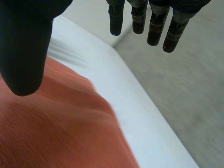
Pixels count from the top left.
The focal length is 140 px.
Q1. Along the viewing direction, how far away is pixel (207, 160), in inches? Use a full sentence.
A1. The distance from the camera to pixel (207, 160) is 19.0 in.

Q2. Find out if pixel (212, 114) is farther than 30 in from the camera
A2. no

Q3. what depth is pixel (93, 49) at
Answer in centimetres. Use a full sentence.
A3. Along the camera's viewing axis, pixel (93, 49) is 57.6 cm out.

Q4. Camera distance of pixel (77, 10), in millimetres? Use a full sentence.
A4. The depth of pixel (77, 10) is 629 mm.

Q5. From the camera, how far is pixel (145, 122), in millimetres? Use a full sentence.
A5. The camera sees pixel (145, 122) at a depth of 430 mm.

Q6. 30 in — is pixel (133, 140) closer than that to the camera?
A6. yes

